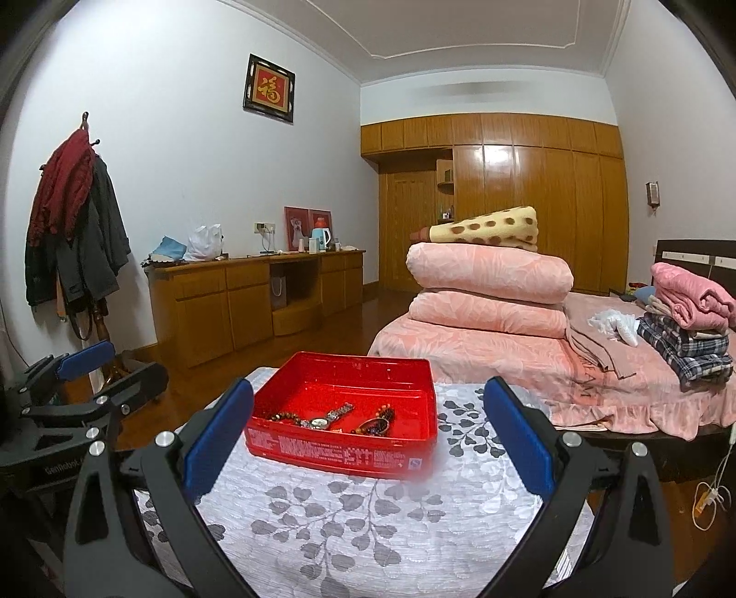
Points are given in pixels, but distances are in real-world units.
The straight-line distance between point column 533, row 198 and point column 295, row 100 is 2.89 metres.
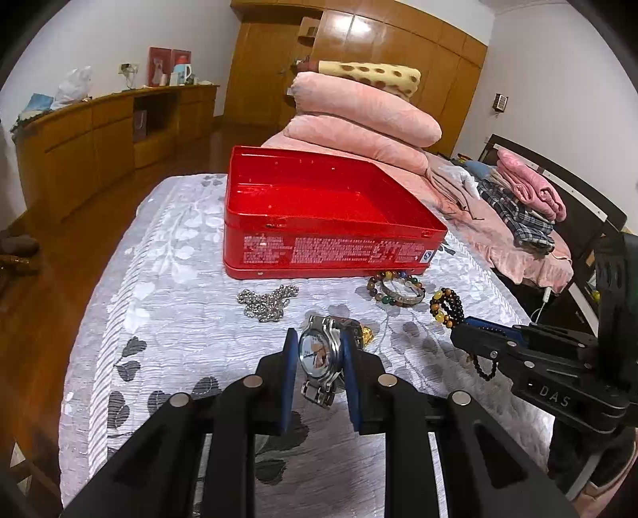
The straight-line distance between point column 230, row 252 and point column 342, row 290 is 0.11 metres.
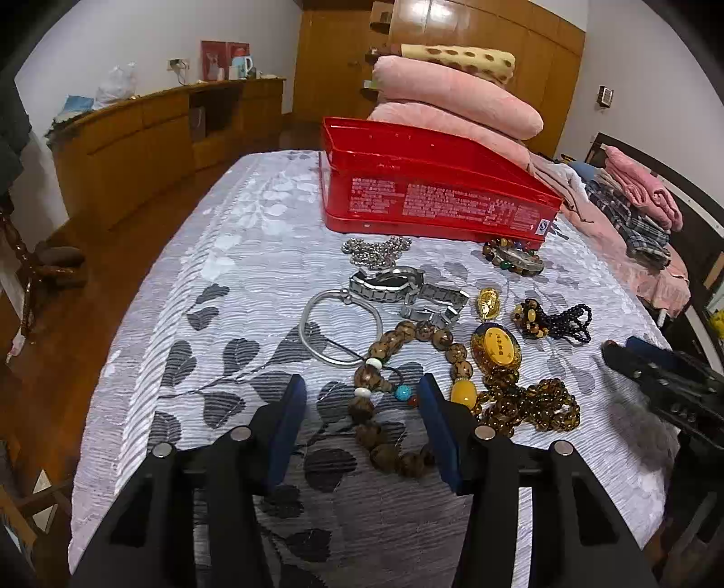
The straight-line distance between point column 406, row 308 and point column 244, row 286 is 0.10 metres.
